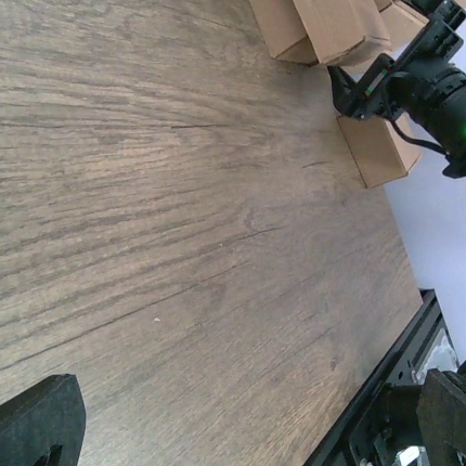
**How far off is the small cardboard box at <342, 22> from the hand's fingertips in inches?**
17.1

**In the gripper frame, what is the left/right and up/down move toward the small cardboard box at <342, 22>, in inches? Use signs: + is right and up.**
(3.7, 3.8)

